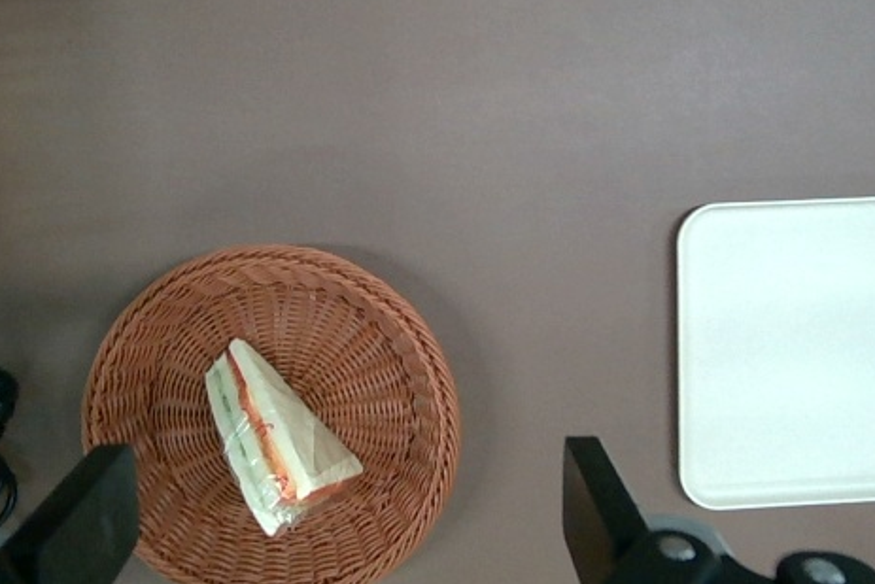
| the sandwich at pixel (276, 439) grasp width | 7.0 centimeters. |
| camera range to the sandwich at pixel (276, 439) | 52.6 centimeters. |
